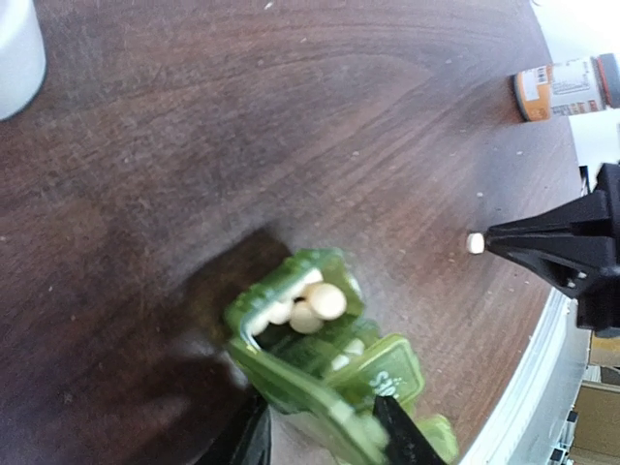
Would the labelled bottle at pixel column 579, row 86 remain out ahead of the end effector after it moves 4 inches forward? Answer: yes
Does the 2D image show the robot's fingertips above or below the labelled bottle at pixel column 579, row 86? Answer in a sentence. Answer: In the 2D image, the robot's fingertips are below the labelled bottle at pixel column 579, row 86.
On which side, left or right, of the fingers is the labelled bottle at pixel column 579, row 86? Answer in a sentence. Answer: Horizontally, the labelled bottle at pixel column 579, row 86 is offset from the gripper to the right.
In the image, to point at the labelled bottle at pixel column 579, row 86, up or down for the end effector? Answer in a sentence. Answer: For the fingers to point right at the labelled bottle at pixel column 579, row 86, the wrist-cam view says move up.
